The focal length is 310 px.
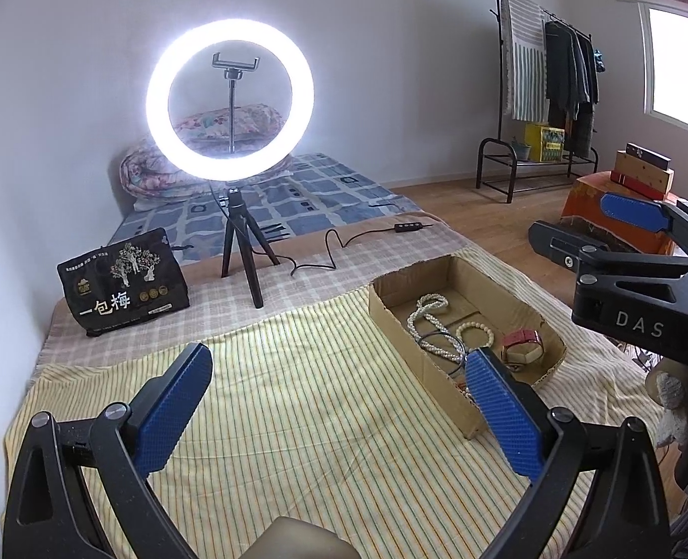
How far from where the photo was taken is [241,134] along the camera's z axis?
103.0 centimetres

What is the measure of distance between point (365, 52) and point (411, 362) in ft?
5.847

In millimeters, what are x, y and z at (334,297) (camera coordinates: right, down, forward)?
(-15, 30, 523)

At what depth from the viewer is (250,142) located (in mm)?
1077

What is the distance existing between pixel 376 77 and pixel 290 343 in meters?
1.730

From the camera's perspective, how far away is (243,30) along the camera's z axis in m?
0.310

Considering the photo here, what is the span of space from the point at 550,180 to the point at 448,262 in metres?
2.484

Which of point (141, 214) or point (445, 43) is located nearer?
point (141, 214)

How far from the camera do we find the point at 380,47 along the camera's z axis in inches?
57.08

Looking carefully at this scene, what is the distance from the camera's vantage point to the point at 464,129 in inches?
76.42

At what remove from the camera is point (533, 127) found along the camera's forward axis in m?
1.714

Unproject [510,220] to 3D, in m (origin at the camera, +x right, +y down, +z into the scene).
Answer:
(0.940, -0.319, 1.531)

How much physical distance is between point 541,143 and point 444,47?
0.950 meters

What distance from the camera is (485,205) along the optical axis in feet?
5.603

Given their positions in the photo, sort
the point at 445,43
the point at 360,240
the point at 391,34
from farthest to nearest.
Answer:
the point at 445,43, the point at 391,34, the point at 360,240

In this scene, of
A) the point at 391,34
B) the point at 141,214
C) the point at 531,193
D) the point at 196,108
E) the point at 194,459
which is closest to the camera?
the point at 194,459

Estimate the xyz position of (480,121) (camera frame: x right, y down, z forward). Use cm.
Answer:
(103.8, -116.5, 194.1)

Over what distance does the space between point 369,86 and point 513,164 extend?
0.998 m

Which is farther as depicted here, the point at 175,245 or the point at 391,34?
the point at 391,34

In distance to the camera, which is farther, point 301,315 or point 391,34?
point 391,34

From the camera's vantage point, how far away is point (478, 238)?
1.369 meters

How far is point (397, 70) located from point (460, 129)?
0.656 meters

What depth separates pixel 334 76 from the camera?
1476 millimetres
